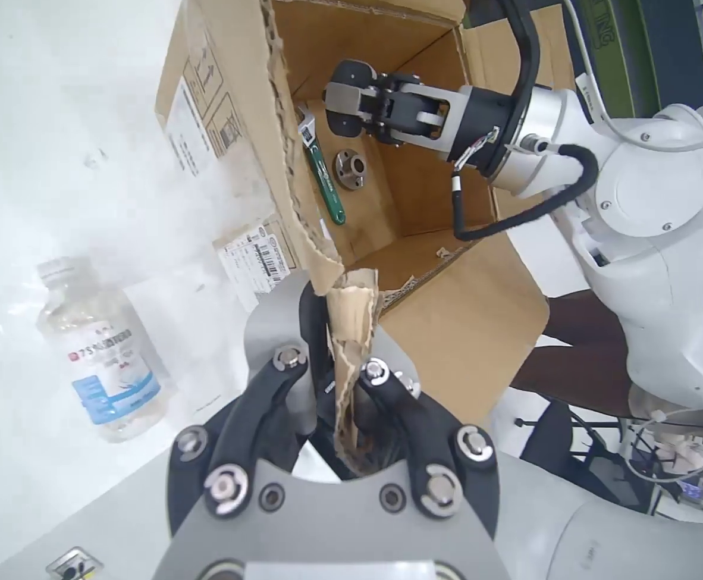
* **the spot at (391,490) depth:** 0.060 m
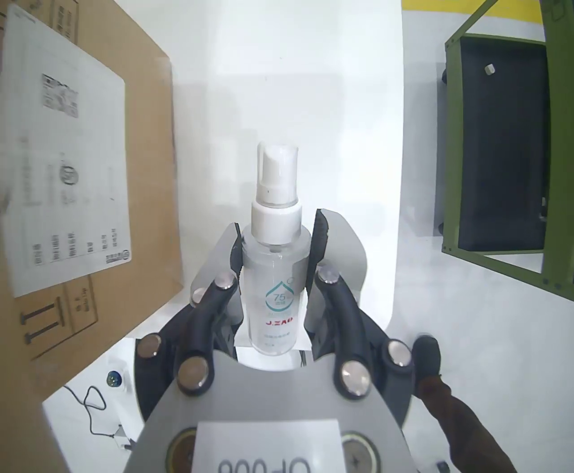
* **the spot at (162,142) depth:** 0.191 m
